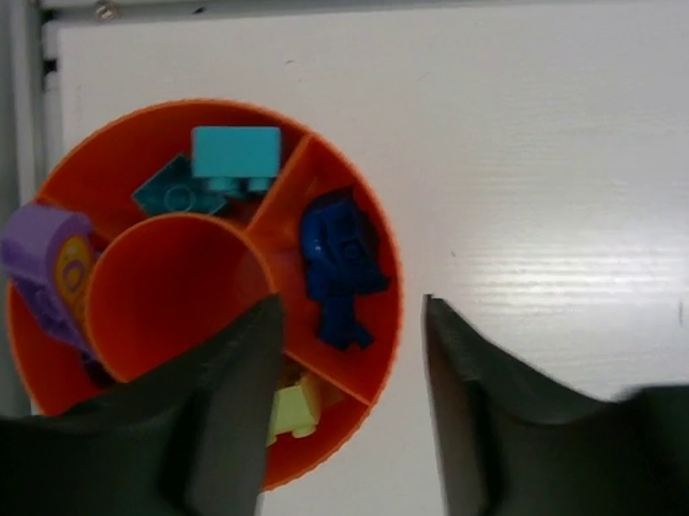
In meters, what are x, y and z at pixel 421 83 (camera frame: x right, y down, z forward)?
(0.042, -0.096, 0.285)

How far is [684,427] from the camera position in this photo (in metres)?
0.031

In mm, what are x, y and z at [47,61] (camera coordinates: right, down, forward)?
(-174, -116, 314)

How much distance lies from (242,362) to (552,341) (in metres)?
0.225

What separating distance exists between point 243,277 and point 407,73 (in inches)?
5.56

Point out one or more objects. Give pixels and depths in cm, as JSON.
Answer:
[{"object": "blue lego", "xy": [339, 264], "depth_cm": 24.1}]

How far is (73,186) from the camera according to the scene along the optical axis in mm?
208

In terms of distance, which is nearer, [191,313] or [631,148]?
[191,313]

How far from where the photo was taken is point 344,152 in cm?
28.8

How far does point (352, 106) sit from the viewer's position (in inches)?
11.30

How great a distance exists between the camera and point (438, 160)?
28.5cm

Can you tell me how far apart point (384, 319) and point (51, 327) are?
128 millimetres

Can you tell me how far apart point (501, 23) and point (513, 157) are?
0.246ft

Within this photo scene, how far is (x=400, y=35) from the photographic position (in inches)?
11.22

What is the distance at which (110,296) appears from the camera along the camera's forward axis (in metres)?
0.181

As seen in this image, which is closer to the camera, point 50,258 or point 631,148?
point 50,258

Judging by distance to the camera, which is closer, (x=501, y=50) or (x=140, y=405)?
(x=140, y=405)

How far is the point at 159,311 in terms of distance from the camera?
217 millimetres
